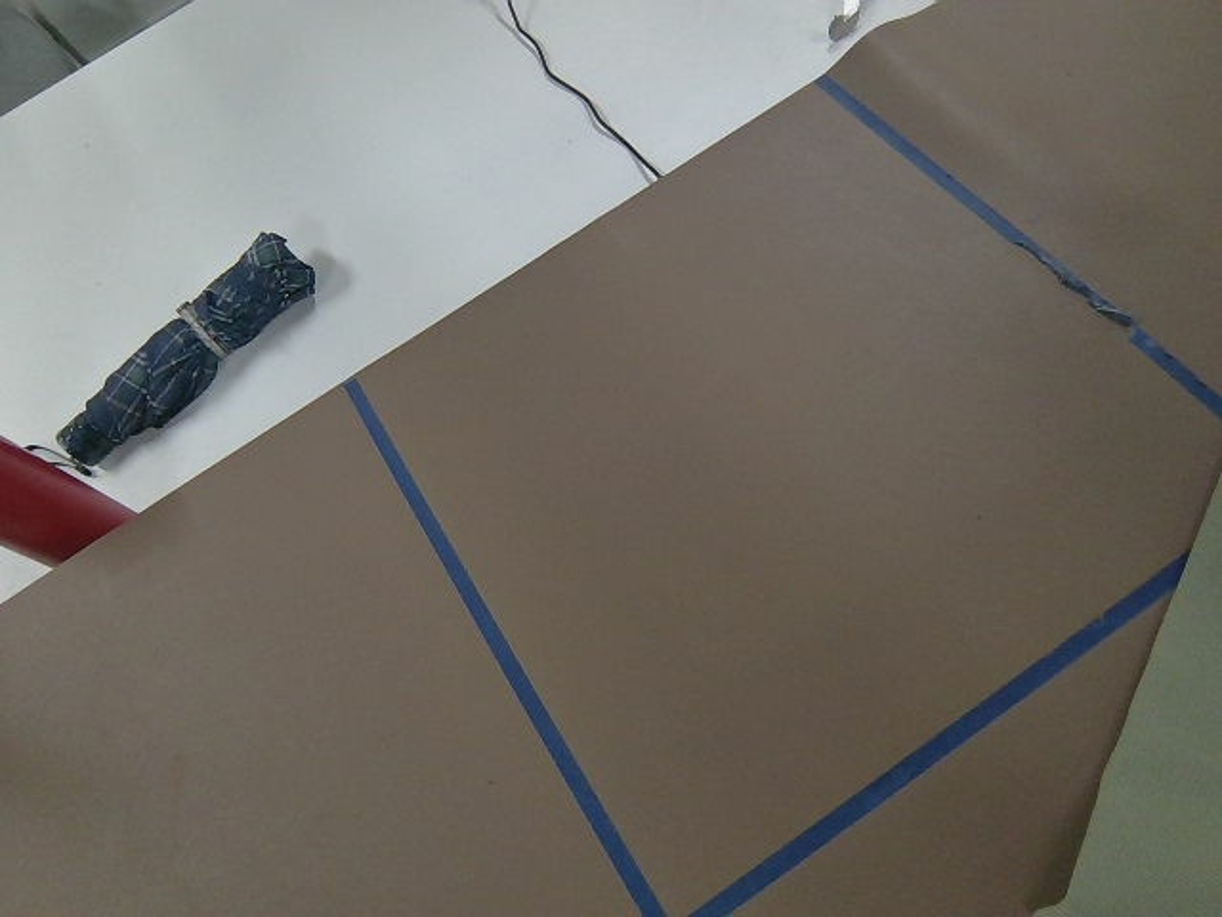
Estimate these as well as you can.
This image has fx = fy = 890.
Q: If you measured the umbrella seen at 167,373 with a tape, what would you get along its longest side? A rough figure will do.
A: approximately 10 inches
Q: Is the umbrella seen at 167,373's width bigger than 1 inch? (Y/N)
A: Y
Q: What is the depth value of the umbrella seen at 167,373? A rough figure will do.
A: approximately 29 inches
